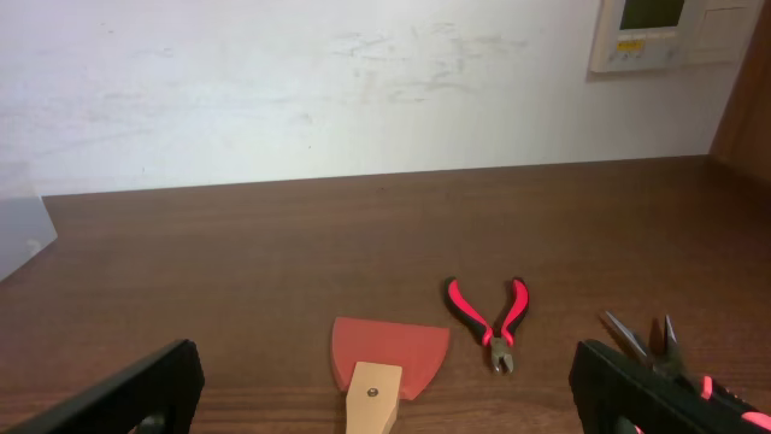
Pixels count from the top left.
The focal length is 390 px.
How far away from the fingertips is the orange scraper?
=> 9 in.
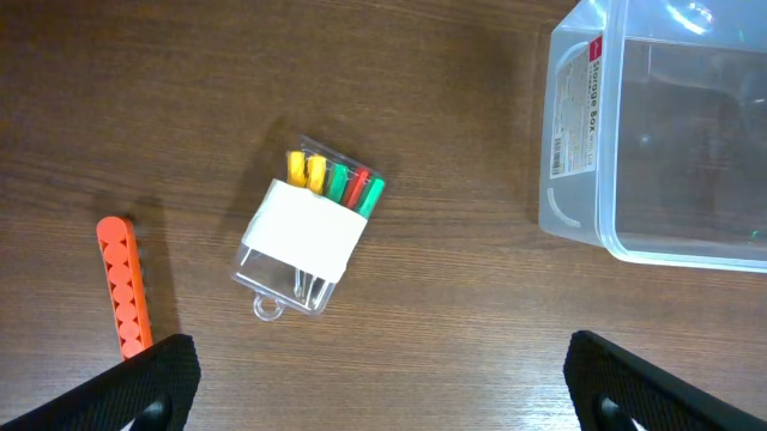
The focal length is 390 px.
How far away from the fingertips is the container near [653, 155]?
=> 13 in.
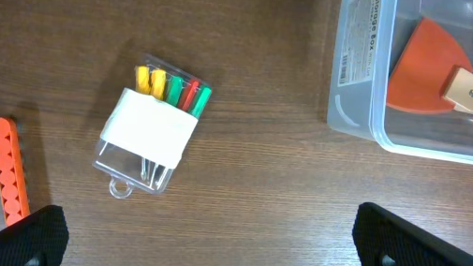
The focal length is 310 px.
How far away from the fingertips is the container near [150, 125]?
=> 7 in.
